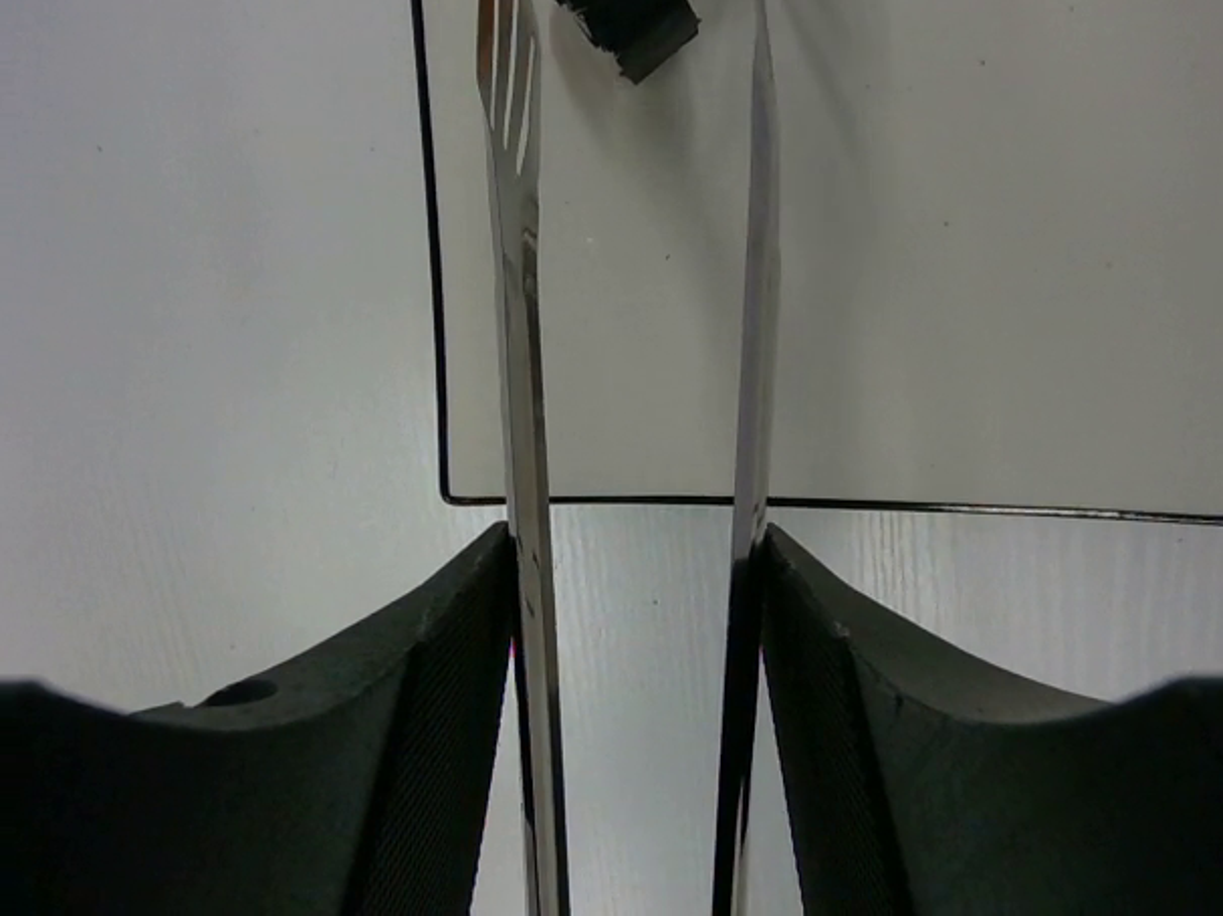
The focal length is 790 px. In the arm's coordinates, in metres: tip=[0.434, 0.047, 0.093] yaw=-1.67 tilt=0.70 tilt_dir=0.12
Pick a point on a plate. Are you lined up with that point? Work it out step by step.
Plate: at (969, 251)
Going straight down, the gripper lands at: (684, 457)
Offset right in the image ≈ 0.074 m
Offset up in the image ≈ 0.056 m
Image right, in the arm's axes = (cos(yaw), sin(yaw)) = (cos(-1.67), sin(-1.67)) = (-0.099, -0.995)
Image up, in the arm's axes = (-sin(yaw), cos(yaw)) = (0.995, -0.099)
Move = offset right × image right + offset up × image up = 0.074 × (-0.099, -0.995) + 0.056 × (0.995, -0.099) = (0.048, -0.079) m
Goal = tip + move = (0.434, 0.047) + (0.048, -0.079) = (0.482, -0.032) m
Length of the move = √(0.048² + (-0.079)²) = 0.092 m
Lined up (within 0.02 m)? 0.092 ≥ 0.02, so no
